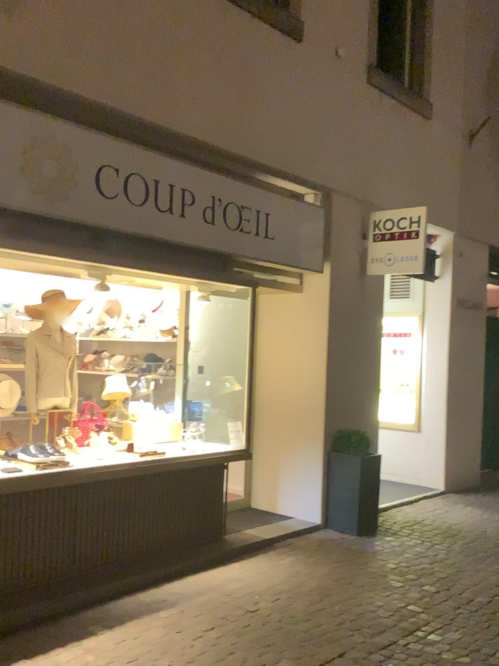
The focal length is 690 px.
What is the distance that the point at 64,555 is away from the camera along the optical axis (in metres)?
4.62

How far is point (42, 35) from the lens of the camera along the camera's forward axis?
13.4 ft

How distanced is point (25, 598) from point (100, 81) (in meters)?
3.21

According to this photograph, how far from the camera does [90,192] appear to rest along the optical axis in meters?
4.41

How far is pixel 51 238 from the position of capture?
4323 mm

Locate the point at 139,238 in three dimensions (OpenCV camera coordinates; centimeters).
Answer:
(-75, -64, 477)

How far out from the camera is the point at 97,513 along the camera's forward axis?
187 inches

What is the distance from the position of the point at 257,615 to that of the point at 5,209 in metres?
2.82

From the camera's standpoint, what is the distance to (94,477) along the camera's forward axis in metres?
4.63

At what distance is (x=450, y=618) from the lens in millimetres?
4220

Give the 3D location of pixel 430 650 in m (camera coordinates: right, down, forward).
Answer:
(1.00, 1.74, 3.75)

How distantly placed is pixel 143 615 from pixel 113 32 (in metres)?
3.60

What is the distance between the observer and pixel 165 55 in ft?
15.5

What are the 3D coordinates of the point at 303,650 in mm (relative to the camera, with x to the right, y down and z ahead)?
(293, 1732, 3732)

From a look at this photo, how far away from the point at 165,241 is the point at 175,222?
160mm

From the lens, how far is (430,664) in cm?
359
